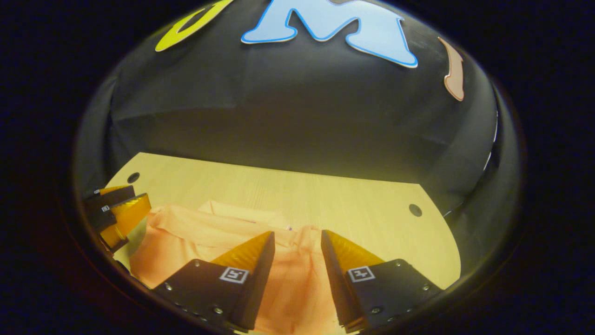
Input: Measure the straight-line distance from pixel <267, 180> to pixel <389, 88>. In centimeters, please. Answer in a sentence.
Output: Pixel <389, 88> lies at a distance from pixel <267, 180> of about 36.7 centimetres.
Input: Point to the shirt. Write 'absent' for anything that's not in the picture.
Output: <208, 227>
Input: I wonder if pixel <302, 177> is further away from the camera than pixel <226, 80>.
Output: yes
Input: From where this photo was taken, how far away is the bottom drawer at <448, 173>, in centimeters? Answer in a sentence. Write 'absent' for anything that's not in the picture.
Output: absent
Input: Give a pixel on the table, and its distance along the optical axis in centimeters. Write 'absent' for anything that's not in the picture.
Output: <371, 209>, 31.4 centimetres
